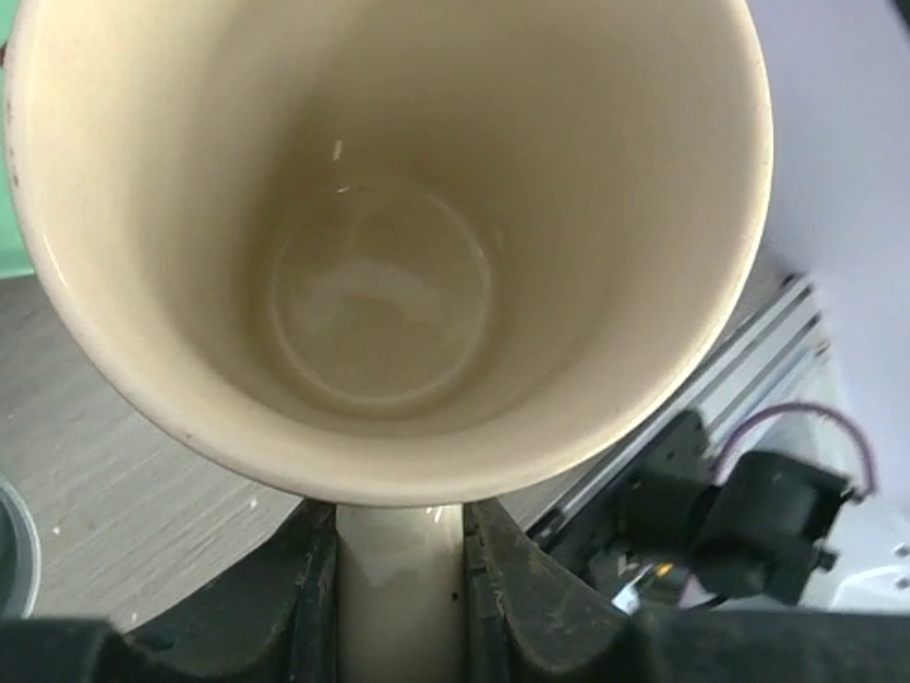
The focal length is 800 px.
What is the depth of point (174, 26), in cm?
11.6
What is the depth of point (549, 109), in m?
0.135
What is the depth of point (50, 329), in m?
0.347
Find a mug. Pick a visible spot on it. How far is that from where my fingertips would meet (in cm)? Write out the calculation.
Where the fingertips would meet: at (399, 492), depth ≈ 14.9 cm
Mug: at (394, 161), depth ≈ 16.4 cm
Ahead = object depth - fingertip depth = 16.4 - 14.9 = 1.5 cm
Right of the fingertips ≈ -0.1 cm
Down from the fingertips ≈ -6.6 cm
Total distance = √(ahead² + right² + down²) = √(1.5² + (-0.1)² + (-6.6)²) = 6.8 cm
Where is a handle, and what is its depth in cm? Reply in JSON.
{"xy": [399, 543], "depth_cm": 11.2}
